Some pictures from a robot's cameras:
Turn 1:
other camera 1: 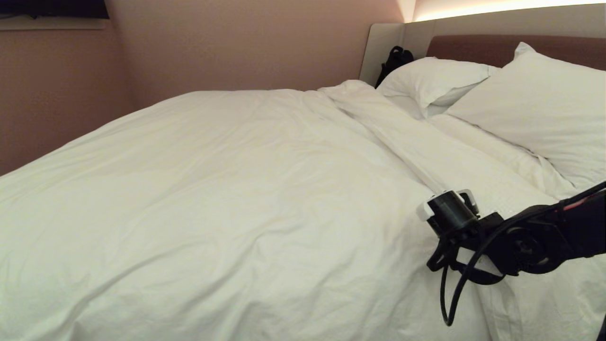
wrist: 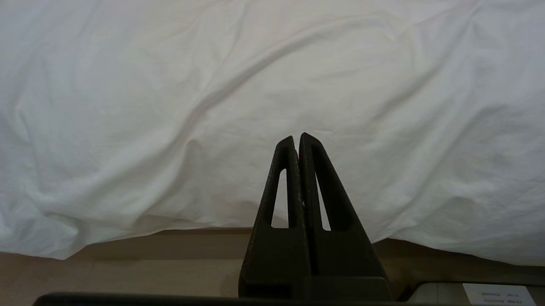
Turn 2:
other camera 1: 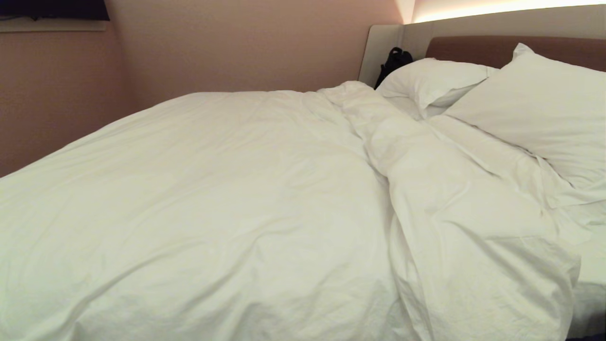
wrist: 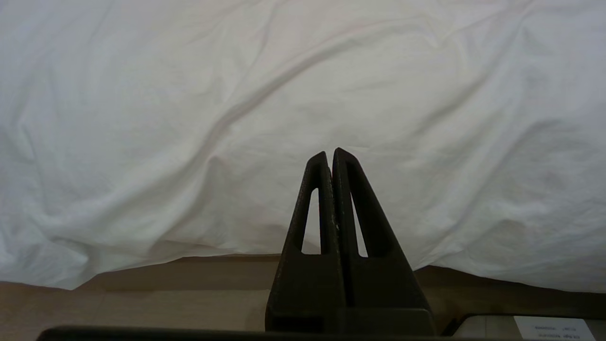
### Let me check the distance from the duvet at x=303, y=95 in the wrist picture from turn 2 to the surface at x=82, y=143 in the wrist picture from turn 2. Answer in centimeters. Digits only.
22.6

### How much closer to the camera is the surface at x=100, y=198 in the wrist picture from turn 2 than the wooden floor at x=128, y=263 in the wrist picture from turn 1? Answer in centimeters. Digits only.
45.1

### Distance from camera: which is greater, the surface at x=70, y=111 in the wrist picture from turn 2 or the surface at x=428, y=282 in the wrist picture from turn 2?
surface at x=428, y=282 in the wrist picture from turn 2

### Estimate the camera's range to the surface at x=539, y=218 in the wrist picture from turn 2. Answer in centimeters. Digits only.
31.6

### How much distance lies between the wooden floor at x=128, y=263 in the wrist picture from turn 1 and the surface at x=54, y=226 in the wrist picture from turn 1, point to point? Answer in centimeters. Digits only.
46.2

